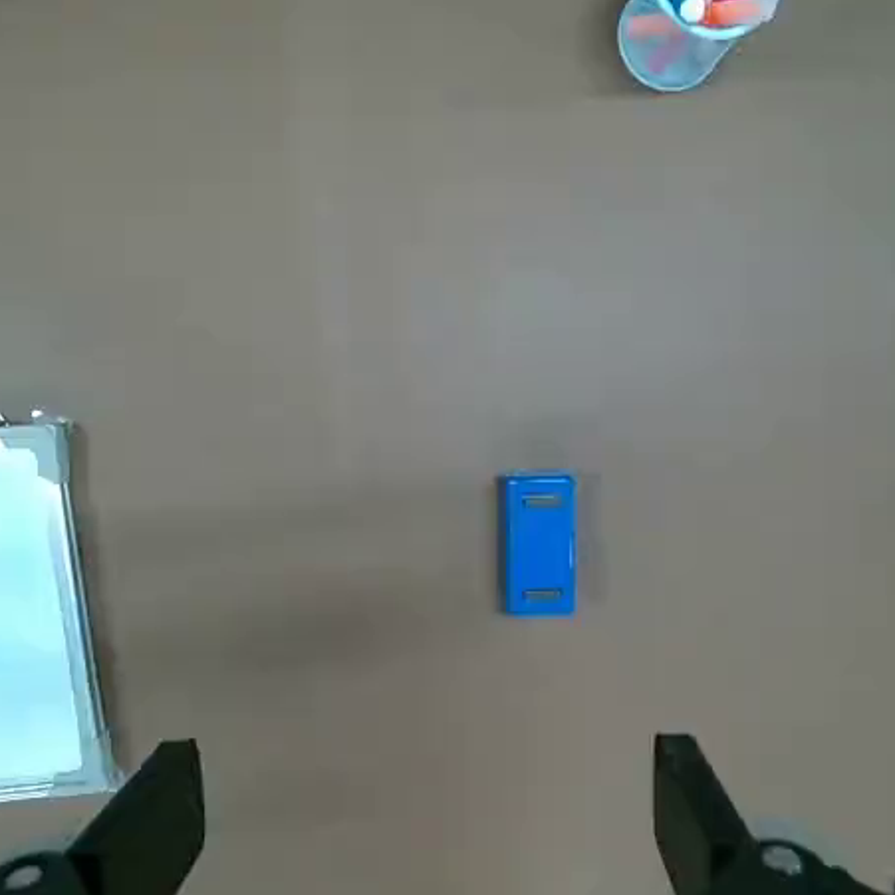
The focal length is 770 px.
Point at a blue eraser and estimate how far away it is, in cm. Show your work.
Pixel: (538, 503)
Edges: (536, 475), (536, 614)
Apparent span = 614 - 475 = 139 px
Real span ≈ 10.8 cm
Distance from the camera = focal length · real span / apparent span = 770 · 10.8 / 139 = 59.8 cm
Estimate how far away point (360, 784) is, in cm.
63.1
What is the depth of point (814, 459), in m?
0.620
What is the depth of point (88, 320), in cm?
58.4
